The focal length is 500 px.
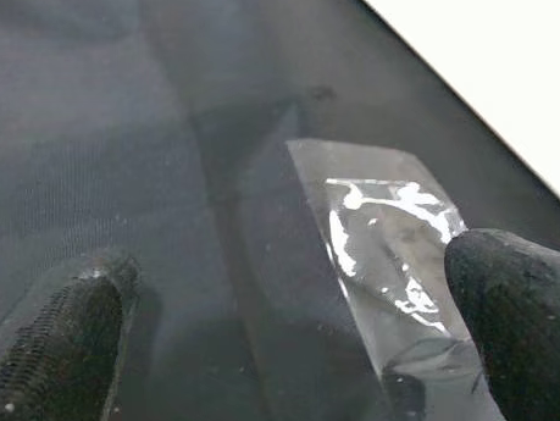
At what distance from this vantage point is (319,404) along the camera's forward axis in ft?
0.441

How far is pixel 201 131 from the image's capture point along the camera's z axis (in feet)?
0.670

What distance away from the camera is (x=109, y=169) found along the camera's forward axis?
0.592 feet

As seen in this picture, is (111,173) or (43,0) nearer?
(111,173)

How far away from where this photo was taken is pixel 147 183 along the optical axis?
0.586ft

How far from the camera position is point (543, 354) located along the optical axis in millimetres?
71

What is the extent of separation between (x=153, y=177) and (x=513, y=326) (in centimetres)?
13.6

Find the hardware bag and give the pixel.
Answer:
(393,248)

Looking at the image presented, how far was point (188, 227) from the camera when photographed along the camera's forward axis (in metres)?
0.170

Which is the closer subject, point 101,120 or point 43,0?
point 101,120

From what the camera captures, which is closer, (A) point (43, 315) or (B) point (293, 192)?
(A) point (43, 315)

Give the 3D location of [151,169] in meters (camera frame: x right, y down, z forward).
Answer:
(-0.048, -0.016, 0.184)

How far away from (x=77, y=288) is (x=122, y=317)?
1.3 centimetres

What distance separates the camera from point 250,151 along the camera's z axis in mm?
201

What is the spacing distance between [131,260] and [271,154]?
4.40 inches

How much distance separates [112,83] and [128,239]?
0.299 feet

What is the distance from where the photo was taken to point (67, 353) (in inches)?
2.72

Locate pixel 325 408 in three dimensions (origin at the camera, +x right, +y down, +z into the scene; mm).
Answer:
(12, 53, 134)
